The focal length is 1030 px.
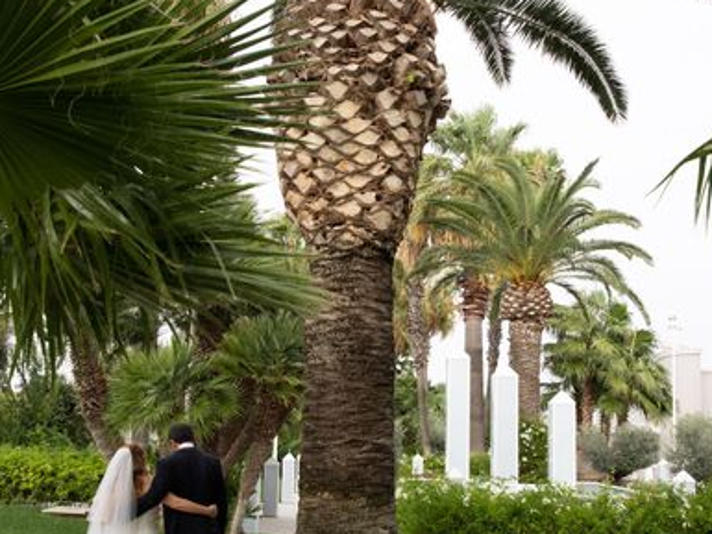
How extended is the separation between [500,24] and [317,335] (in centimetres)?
678

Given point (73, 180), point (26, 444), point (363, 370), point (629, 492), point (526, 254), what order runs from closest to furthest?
1. point (73, 180)
2. point (363, 370)
3. point (629, 492)
4. point (526, 254)
5. point (26, 444)

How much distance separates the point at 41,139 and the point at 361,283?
161 inches

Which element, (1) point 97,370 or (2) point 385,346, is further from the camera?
(1) point 97,370

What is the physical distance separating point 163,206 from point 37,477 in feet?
62.8

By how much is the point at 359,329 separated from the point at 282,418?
710cm

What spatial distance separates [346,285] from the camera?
24.9 feet

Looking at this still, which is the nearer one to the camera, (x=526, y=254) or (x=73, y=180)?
(x=73, y=180)

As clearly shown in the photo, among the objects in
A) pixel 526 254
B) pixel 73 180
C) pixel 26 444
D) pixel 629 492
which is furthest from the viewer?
pixel 26 444

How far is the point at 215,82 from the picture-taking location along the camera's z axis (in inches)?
139

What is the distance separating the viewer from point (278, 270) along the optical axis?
4810 millimetres

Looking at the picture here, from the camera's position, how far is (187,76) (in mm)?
3651

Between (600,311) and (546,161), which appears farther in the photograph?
(600,311)

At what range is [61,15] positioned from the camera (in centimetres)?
337

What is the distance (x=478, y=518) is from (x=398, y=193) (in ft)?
12.3

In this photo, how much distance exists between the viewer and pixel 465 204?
2354 centimetres

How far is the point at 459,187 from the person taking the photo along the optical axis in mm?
30159

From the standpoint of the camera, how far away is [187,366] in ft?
44.7

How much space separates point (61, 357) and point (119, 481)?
9.11 ft

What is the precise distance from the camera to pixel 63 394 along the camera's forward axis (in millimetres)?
32753

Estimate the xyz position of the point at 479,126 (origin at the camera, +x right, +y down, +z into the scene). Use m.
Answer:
(4.15, -4.71, 34.58)

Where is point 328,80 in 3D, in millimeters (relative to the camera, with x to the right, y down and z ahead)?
(-207, -1386, 7658)

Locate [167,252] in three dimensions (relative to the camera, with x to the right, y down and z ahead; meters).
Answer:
(-0.83, -0.06, 4.50)
